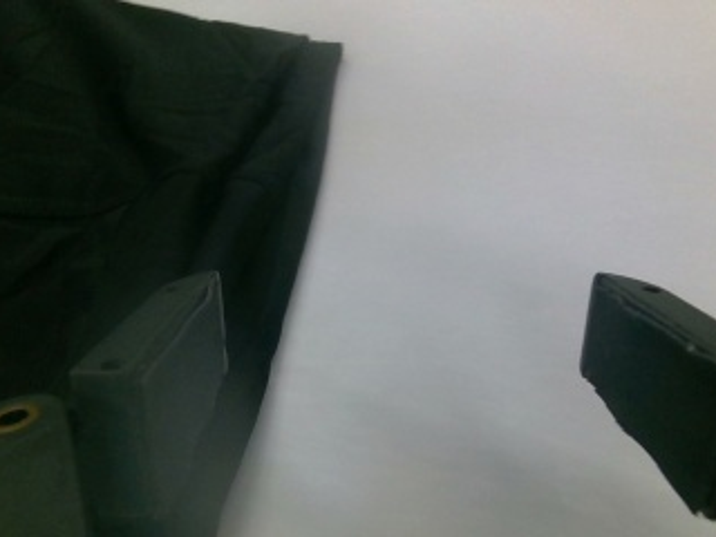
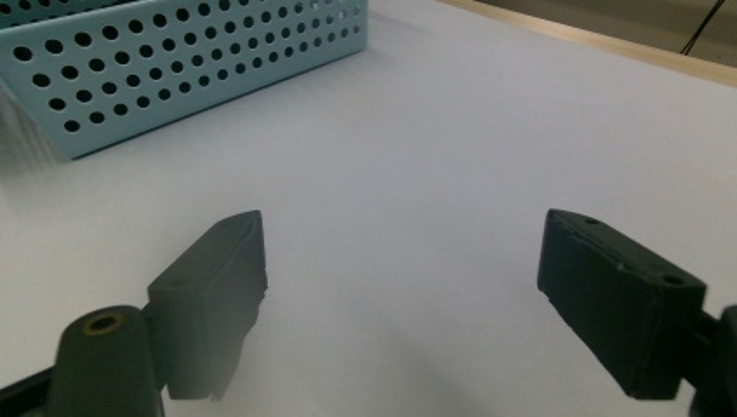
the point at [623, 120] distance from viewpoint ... 11 inches
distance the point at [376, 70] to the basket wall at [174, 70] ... 6 inches
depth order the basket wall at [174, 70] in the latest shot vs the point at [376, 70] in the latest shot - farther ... The point at [376, 70] in the latest shot
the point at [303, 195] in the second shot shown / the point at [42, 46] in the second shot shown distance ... 7 inches
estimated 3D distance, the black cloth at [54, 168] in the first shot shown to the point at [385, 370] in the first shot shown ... 6 inches
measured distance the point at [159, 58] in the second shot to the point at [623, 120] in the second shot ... 13 inches
